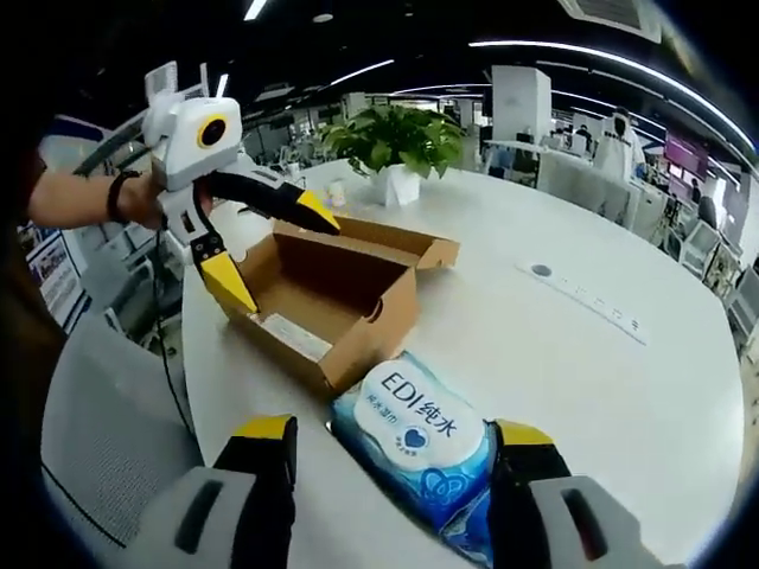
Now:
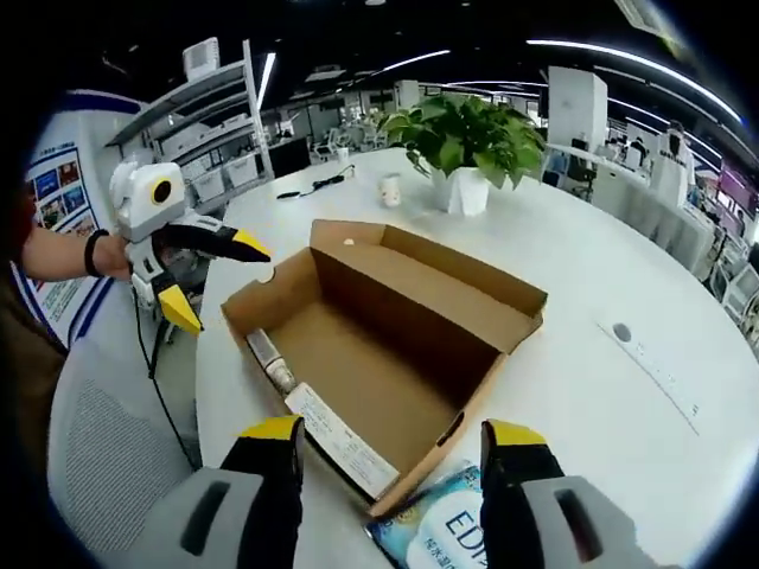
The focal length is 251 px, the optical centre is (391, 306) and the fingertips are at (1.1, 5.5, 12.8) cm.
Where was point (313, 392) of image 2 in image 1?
[281, 316]
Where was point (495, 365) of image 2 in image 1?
[405, 274]
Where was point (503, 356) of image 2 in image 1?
[411, 268]
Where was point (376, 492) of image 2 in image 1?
[318, 358]
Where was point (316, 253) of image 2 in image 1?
[277, 236]
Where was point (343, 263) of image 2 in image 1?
[299, 238]
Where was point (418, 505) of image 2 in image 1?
[360, 378]
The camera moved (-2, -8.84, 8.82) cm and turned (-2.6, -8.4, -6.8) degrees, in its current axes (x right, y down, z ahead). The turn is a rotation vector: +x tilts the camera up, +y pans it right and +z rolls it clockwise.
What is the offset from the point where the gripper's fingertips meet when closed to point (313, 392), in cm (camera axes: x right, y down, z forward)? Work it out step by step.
Match in image 1: (281, 316)
Lens distortion: too large to triangulate
Depth by eye ~ 20.1 cm
Right of the camera ~ -6.8 cm
Down from the camera ~ 7.5 cm
Offset = (right, down, depth) - fingertips = (-6.8, 7.5, 20.1) - (1.1, 5.5, 12.8) = (-7.9, 2.0, 7.3) cm
Between the fingers? no
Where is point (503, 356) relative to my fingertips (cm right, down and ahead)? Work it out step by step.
Match in image 1: (411, 268)
Lens distortion: small
Without the rotation = (411, 268) rotated by (2.6, 8.4, 6.8) degrees = (454, 260)
Shift in y = 260 - 356 = -96 px
Pixels from centre = 260 - 306 = -46 px
Depth = (focal length * move down - pixels from centre * move ahead) / shift = (251 * (-8.84) - (-46) * 8.82) / (-96) = (-2218.84 - (-405.72)) / (-96) = -1813.12 / (-96) = 18.9 cm
Right of the camera ~ 9.2 cm
Down from the camera ~ 4.1 cm
Offset = (right, down, depth) - fingertips = (9.2, 4.1, 18.9) - (1.1, 5.5, 12.8) = (8.1, -1.4, 6.1) cm
Between the fingers? no
